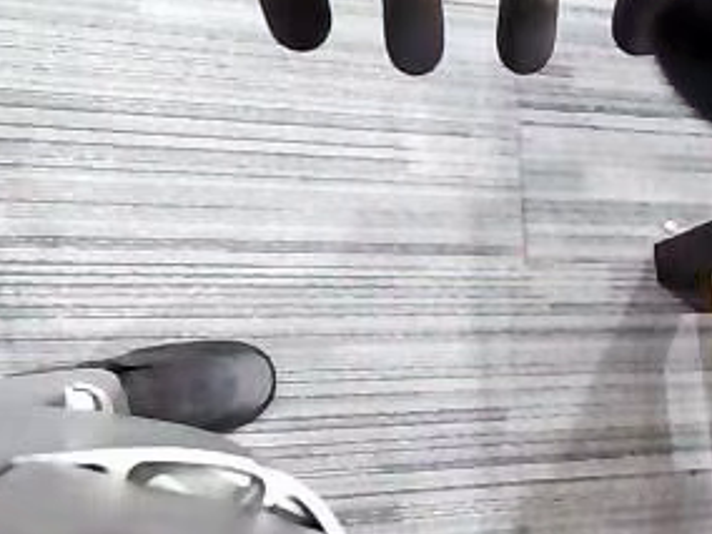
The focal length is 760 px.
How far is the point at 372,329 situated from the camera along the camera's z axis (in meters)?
0.625

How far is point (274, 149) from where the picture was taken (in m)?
0.652

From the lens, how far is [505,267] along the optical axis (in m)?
0.648

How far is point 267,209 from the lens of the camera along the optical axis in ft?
2.096

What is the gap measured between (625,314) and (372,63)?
12.59 inches

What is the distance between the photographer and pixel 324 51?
2.231 feet

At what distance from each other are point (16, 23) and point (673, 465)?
25.48 inches

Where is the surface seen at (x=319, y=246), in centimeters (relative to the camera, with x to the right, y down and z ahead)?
(-2.7, -1.7, 63.6)

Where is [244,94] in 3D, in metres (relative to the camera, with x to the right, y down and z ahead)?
(-0.090, -0.147, 0.661)

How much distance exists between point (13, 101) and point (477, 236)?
378 millimetres

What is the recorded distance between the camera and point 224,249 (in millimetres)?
628

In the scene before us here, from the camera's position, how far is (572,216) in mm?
666

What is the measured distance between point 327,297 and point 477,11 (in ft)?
1.025

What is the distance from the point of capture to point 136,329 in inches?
23.90

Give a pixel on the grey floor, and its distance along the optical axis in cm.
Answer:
(48, 121), 63.8 cm
